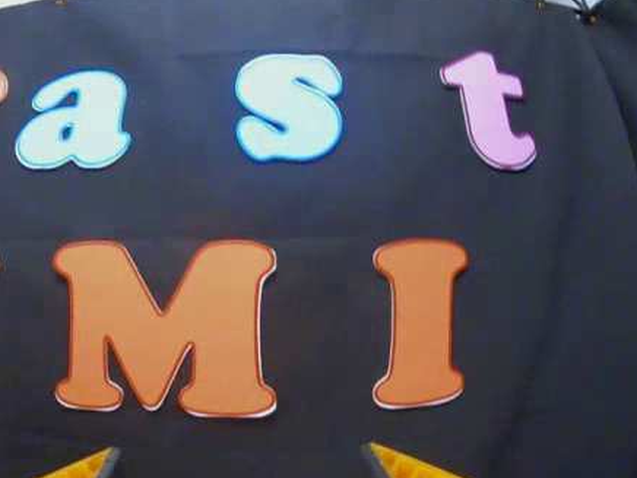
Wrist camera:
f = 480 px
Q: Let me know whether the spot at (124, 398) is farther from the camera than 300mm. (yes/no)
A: Yes.
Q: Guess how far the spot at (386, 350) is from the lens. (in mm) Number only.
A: 727
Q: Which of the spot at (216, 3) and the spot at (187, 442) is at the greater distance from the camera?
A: spot at (216, 3)
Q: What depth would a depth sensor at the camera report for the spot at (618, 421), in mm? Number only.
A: 748
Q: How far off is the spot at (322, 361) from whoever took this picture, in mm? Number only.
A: 714
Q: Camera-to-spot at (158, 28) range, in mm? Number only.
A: 797
